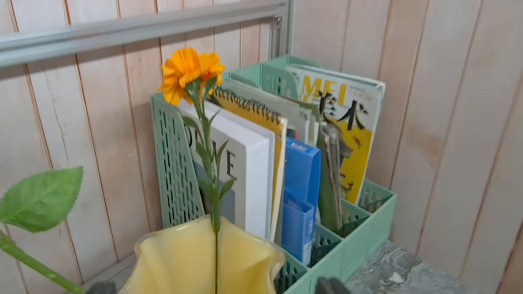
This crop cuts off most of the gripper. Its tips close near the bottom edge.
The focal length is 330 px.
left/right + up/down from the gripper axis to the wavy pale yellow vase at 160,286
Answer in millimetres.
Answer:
50 millimetres to the left, 190 millimetres down.
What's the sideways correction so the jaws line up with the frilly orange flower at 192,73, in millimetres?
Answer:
20 millimetres to the left.
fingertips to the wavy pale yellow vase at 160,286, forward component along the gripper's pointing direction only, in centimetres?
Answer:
13.8 centimetres.
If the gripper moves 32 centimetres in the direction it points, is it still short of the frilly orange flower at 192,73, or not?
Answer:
No.
